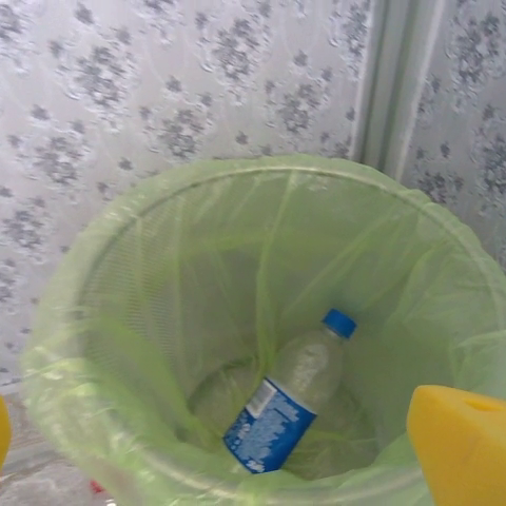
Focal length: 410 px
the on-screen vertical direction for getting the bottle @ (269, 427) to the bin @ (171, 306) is up
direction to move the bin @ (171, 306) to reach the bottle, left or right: right
